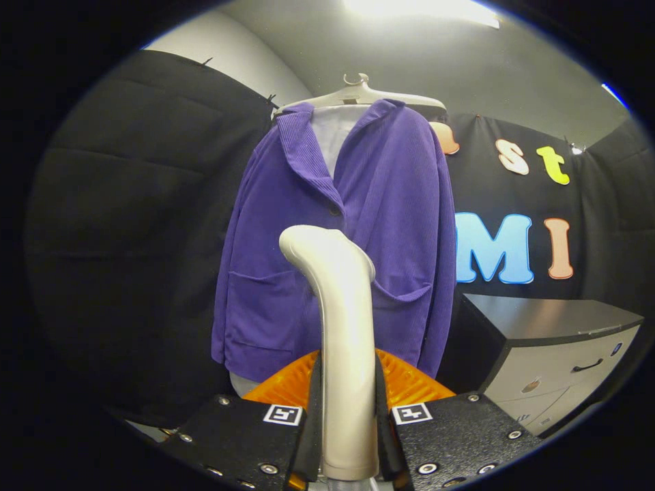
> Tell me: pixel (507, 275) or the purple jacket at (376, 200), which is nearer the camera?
purple jacket at (376, 200)
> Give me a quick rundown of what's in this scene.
A purple jacket hangs on a light-coloured hanger in front of black drapes, with the gripper holding a white tool in front of it. Colourful letters are on the drape to the right, above a cabinet with a dark top. A bright light is on the ceiling.
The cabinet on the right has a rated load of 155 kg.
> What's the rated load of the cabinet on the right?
155 kg
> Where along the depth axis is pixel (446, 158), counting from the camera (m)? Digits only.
0.816
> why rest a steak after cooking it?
Resting helps the meat hold on to its juices when you cut it.
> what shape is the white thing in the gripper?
It's a long, rounded handle that bends over to one side at the top.
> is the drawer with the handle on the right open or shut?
Shut
